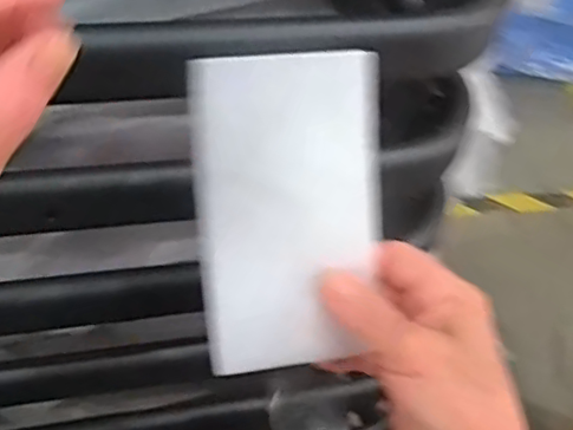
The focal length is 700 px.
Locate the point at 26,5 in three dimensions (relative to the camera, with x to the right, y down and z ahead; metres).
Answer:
(-0.078, -0.063, 0.209)

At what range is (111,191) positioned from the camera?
37.6 cm

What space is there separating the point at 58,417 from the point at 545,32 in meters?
1.43

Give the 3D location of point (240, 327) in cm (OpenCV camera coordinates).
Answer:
(-2.1, 5.2, 32.3)

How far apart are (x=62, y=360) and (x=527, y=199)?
1176 millimetres

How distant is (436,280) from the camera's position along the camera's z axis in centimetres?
32.5

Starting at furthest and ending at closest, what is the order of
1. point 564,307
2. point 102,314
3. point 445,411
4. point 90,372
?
point 564,307 → point 90,372 → point 102,314 → point 445,411

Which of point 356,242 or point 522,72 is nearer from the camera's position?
point 356,242

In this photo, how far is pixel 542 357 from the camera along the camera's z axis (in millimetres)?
1121

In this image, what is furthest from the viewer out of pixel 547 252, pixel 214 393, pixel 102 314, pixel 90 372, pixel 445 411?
pixel 547 252

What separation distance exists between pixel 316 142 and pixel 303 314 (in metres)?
0.08

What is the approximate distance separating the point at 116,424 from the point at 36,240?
18.3 cm

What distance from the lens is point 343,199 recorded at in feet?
1.06

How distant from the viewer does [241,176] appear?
314 millimetres

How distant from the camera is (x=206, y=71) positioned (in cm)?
30.0

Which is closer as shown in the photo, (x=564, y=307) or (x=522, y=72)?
(x=564, y=307)

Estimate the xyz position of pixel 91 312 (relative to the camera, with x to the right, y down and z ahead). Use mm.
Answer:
(-120, 60, 429)

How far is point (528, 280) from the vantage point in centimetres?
127.8

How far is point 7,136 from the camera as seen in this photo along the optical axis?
0.20 metres

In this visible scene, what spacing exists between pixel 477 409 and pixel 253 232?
12.1cm

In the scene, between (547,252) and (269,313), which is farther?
(547,252)

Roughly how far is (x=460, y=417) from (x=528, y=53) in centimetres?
148.6

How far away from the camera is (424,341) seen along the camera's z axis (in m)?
0.30
